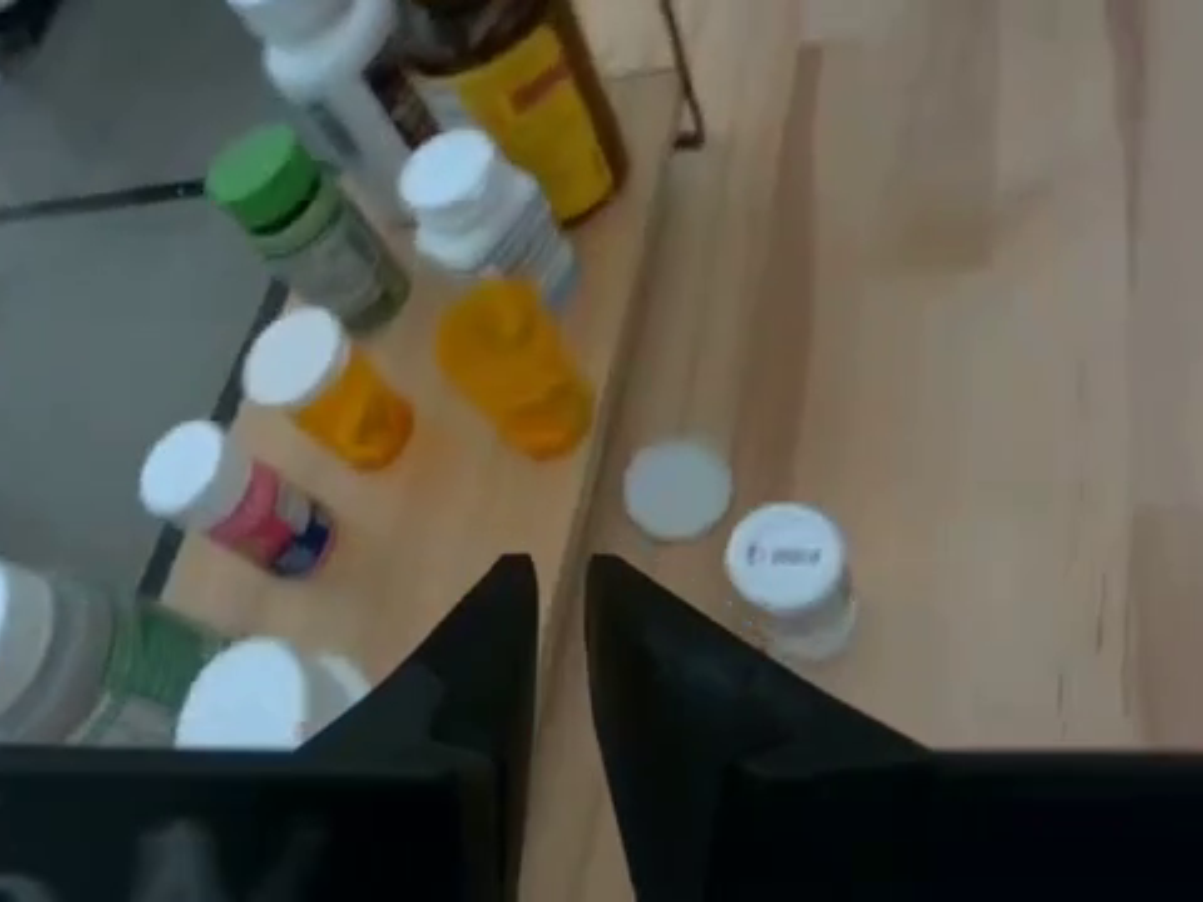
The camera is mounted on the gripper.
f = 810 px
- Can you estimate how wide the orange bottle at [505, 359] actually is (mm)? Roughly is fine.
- Approximately 39 mm.
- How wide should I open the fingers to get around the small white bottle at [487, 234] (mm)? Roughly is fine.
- Something like 49 mm.
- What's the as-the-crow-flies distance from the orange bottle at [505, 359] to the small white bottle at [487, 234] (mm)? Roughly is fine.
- 56 mm
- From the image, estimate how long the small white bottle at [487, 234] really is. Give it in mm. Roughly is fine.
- It measures roughly 91 mm.
